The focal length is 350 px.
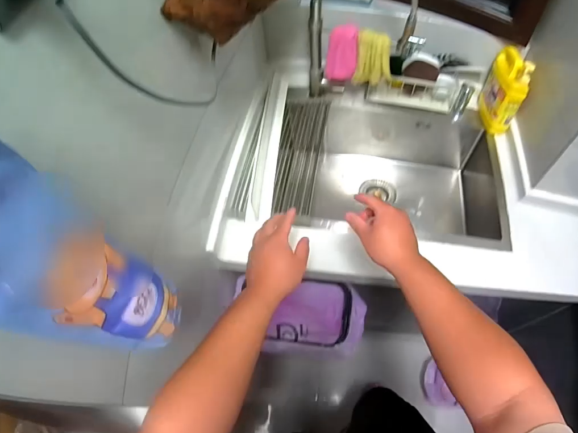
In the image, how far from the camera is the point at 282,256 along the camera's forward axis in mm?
459

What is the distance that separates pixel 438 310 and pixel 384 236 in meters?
0.124

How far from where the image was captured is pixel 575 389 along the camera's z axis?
1.785 feet

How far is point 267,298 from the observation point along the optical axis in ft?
1.369

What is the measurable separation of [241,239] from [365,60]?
18.77 inches

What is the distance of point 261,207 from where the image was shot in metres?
0.729

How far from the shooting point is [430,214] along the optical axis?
3.599ft

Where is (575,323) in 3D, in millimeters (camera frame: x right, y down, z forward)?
(710, 248, 623)

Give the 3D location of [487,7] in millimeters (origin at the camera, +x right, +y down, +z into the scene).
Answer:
(476, -566, 678)

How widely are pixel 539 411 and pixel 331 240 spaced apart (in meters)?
0.531

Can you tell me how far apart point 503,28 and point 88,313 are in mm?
985

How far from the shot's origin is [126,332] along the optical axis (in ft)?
0.835

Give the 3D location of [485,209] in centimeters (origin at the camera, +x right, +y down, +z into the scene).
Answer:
(48.0, -2.8, 76.9)

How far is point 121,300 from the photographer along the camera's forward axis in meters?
0.240

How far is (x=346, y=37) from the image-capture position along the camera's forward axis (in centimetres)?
68.7

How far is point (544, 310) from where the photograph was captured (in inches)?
32.05
